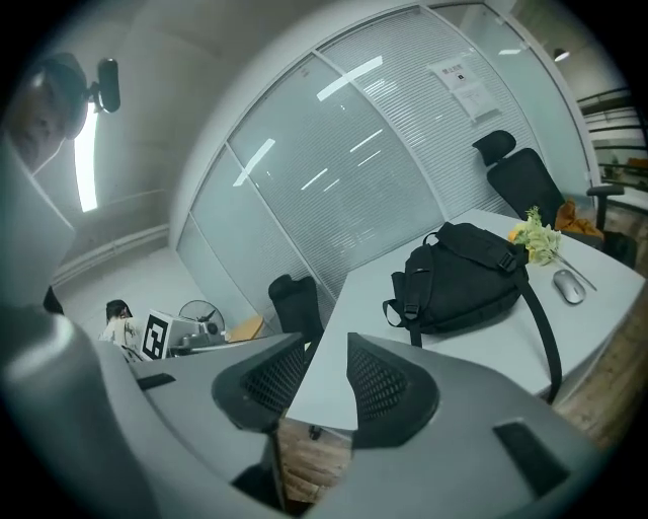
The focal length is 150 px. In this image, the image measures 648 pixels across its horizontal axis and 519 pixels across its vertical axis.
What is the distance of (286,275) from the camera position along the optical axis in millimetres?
1173

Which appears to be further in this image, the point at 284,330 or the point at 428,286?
the point at 284,330

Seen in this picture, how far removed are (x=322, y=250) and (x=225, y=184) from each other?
3.752 feet

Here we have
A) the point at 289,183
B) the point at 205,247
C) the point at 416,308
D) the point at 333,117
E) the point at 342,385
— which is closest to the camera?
the point at 416,308

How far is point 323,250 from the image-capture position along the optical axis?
46.88 inches

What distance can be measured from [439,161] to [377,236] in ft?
2.116

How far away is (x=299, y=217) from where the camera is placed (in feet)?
3.766

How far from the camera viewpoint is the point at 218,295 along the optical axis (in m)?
1.968

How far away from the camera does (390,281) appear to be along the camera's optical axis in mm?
708

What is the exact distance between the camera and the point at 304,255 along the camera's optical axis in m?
1.261

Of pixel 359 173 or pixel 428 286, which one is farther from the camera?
pixel 359 173

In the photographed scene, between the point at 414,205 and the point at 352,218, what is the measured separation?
421 millimetres

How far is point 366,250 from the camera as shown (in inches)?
42.83

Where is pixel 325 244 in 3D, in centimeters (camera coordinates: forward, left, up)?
(116.8, -0.9, 9.7)

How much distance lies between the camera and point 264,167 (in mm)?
1075

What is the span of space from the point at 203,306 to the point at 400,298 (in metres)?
2.638

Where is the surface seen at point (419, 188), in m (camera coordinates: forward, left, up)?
(0.830, -0.604, 0.440)
